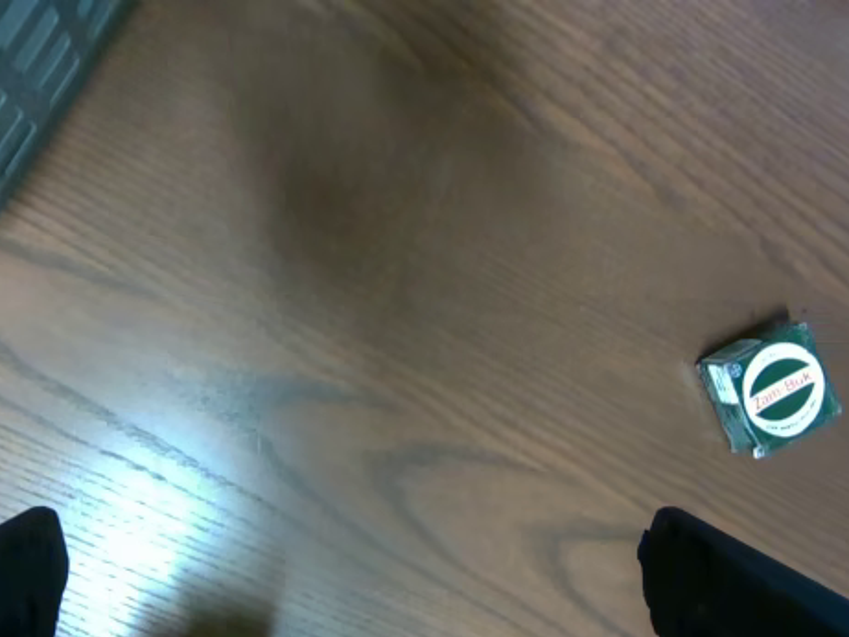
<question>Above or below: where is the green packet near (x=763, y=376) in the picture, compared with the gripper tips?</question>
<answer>Above.</answer>
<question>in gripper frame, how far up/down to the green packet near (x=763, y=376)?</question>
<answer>Down 10.5 centimetres.</answer>
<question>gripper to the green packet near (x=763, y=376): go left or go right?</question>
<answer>Right.</answer>
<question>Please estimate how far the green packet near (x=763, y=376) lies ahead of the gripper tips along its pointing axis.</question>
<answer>23.3 centimetres.</answer>
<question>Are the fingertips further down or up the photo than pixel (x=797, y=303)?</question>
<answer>Down.</answer>
